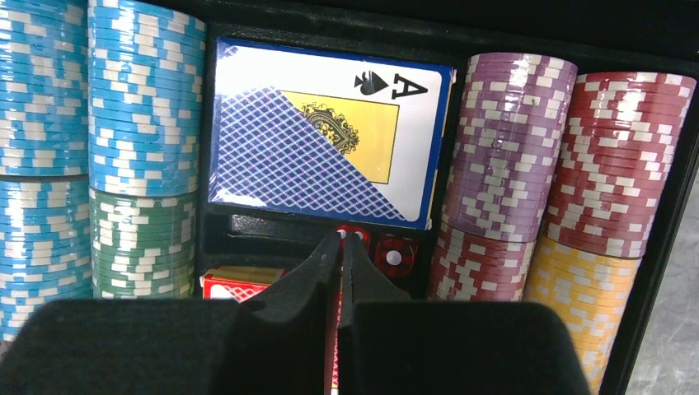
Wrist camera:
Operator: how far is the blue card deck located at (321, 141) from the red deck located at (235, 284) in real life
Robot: Approx. 2.8 inches.
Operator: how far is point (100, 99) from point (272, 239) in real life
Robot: Approx. 3.4 inches.
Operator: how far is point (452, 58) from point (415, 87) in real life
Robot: Approx. 0.7 inches.
